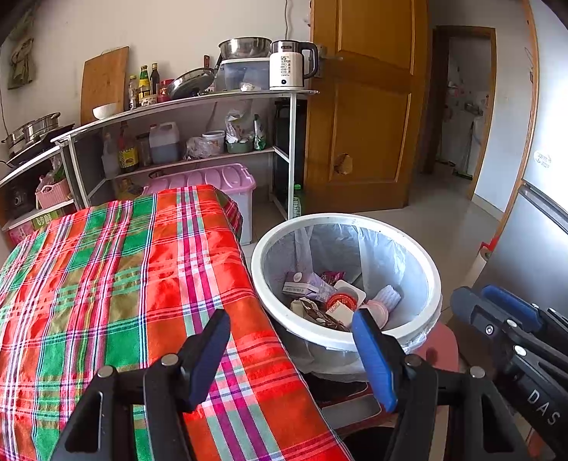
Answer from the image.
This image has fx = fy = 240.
Tell me if the spot at column 339, row 408 is nearer to the camera than 140 millimetres.
Answer:
no
Quick one: depth of the spot at column 129, row 173?
Answer:
About 1051 millimetres from the camera.
Is the spot at column 476, row 136 nearer to the camera than the spot at column 433, row 329, or the other way round?
Answer:
The spot at column 433, row 329 is closer to the camera.
Tell me how far into the scene the spot at column 104, row 229 sits, measured from the camera.
Answer:
I'd say 349 millimetres.
Camera distance of the spot at column 428, row 138?
Answer:
I'd estimate 2241 millimetres.
What is the distance between the camera and the spot at column 206, row 311?
Answer:
About 217 millimetres from the camera.
I'd like to know the distance between the spot at column 476, row 136 and the spot at column 129, row 173.
Answer:
About 3969 millimetres, straight-line.
